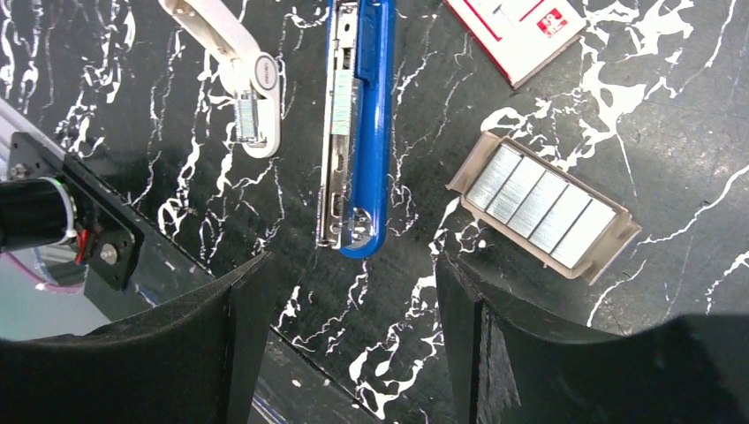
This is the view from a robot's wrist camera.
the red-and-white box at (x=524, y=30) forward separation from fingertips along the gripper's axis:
95 mm
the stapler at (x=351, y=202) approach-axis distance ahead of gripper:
69 mm
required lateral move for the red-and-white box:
Right
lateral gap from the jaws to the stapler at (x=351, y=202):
Left by 5 mm
